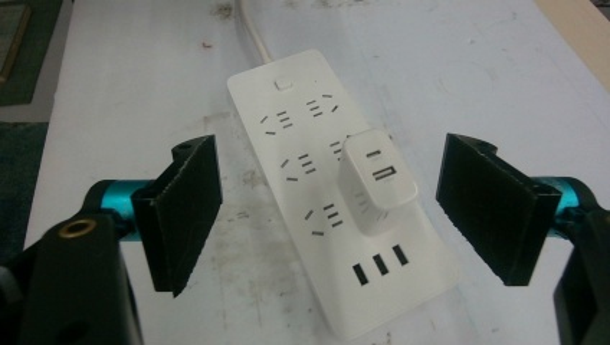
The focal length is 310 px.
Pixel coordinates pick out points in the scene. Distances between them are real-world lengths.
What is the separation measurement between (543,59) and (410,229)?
0.242 metres

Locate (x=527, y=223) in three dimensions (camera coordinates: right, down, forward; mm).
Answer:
(54, 12, 75)

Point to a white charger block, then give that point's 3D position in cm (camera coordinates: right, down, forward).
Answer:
(377,181), at (3.8, 0.5, 16.3)

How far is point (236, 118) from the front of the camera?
0.277 metres

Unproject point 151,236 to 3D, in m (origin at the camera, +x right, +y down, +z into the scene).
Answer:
(-0.036, 0.015, 0.074)

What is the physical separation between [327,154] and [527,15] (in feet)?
0.951

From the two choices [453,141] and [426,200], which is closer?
[453,141]

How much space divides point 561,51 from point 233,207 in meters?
0.348

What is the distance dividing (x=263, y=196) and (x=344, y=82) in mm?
133

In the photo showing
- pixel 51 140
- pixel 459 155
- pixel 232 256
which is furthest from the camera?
pixel 51 140

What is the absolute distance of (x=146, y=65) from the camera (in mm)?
309

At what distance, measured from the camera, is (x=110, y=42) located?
0.325 m

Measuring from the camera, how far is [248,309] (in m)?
0.208

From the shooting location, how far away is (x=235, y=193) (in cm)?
24.5

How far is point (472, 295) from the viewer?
0.208 meters

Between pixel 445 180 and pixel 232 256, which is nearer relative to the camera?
pixel 445 180

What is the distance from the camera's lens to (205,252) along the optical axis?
0.739 ft

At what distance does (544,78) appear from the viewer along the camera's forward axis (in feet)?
0.956
